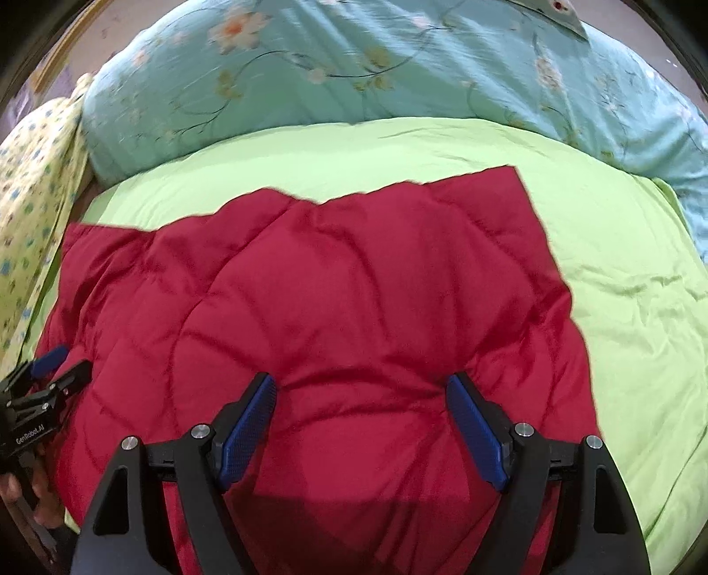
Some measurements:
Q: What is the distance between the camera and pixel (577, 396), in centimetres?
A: 8.7 cm
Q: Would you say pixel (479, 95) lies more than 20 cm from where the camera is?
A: yes
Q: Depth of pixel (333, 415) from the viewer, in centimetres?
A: 10.2 cm
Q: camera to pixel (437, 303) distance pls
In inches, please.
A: 4.3 in
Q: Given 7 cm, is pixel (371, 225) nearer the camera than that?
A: no
